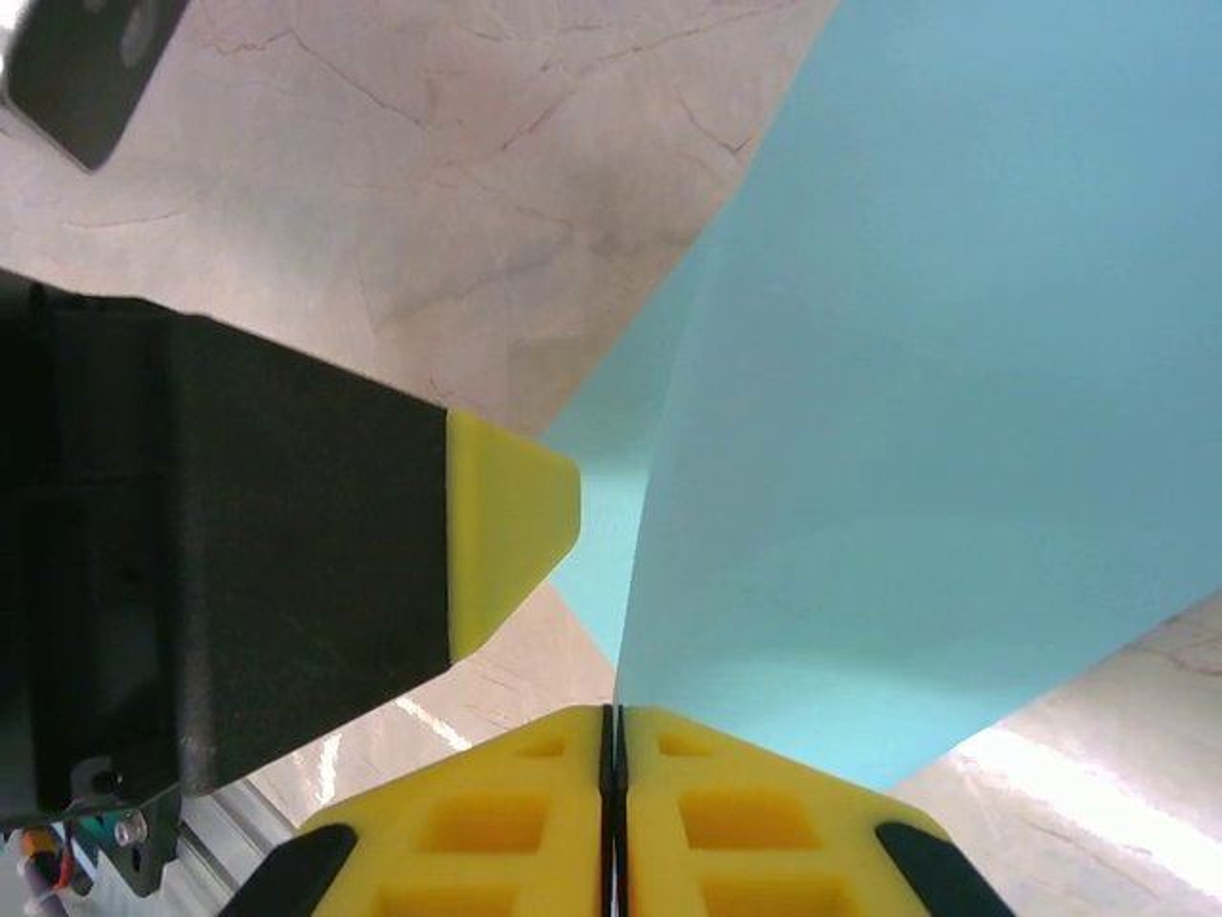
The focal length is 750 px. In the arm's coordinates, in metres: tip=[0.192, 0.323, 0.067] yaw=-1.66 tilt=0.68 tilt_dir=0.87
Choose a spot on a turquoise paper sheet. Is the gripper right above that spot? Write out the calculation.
Turquoise paper sheet: at (923, 444)
Spot straight below the gripper: (782, 624)
Offset right in the picture ≈ 0.024 m
Offset up in the picture ≈ 0.034 m
Picture right, in the arm's axes = (cos(yaw), sin(yaw)) = (cos(-1.66), sin(-1.66)) = (-0.089, -0.996)
Picture up, in the arm's axes = (-sin(yaw), cos(yaw)) = (0.996, -0.089)
Move = offset right × picture right + offset up × picture up = 0.024 × (-0.089, -0.996) + 0.034 × (0.996, -0.089) = (0.032, -0.027) m
New position = tip + move = (0.192, 0.323) + (0.032, -0.027) = (0.224, 0.296) m
Length of the move = √(0.032² + (-0.027)²) = 0.042 m
Lined up (within 0.02 m)? 0.042 ≥ 0.02, so no
